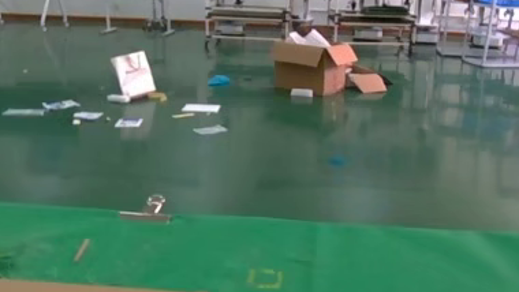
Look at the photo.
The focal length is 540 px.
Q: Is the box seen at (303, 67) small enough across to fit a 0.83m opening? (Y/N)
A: Y
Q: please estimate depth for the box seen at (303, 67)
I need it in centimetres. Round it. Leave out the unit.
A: 428
